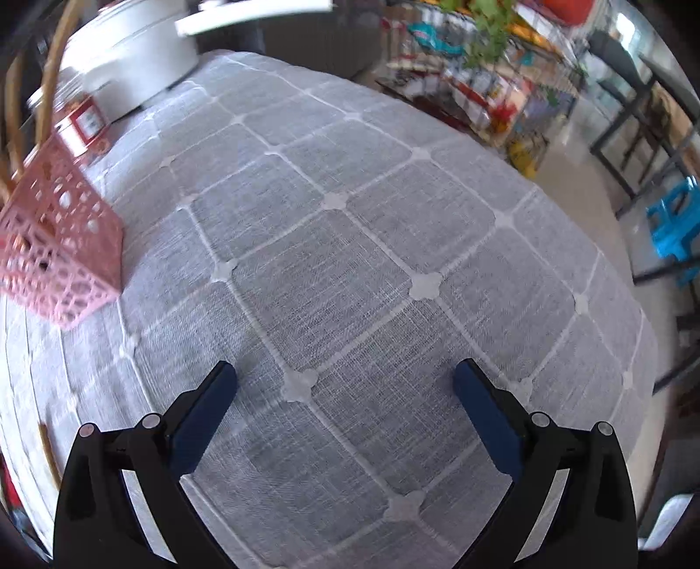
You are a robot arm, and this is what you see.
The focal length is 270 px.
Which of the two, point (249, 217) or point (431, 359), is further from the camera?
Point (249, 217)
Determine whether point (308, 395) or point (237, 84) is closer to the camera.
Point (308, 395)
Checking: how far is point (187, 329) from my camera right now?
11.9 cm
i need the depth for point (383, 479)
9.1 cm
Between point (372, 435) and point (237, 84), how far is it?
35.1 cm
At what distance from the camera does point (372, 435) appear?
10.0 cm
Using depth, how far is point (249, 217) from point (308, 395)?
10.4 cm
